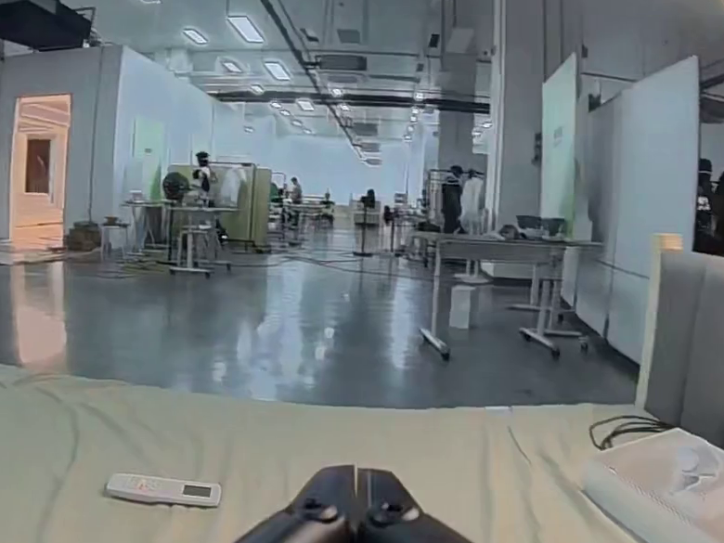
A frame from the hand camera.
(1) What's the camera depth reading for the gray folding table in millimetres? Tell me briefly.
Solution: About 3384 mm.
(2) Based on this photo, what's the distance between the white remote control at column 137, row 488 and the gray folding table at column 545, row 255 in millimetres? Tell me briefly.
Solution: About 3185 mm.
